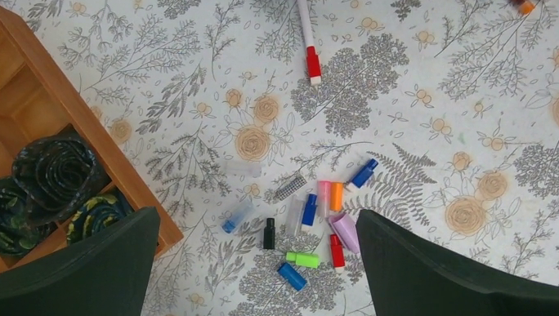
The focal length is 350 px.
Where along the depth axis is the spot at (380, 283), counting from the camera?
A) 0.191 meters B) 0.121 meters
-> B) 0.121 meters
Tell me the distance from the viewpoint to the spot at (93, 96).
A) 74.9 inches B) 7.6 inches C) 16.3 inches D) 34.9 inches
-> C) 16.3 inches
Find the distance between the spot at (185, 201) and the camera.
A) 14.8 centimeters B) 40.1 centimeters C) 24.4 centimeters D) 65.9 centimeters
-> B) 40.1 centimeters
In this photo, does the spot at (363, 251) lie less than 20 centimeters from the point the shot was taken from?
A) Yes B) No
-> A) Yes
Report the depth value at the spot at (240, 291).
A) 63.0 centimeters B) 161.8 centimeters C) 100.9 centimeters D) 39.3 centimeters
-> D) 39.3 centimeters
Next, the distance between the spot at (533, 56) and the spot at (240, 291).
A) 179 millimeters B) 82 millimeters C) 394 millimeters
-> C) 394 millimeters
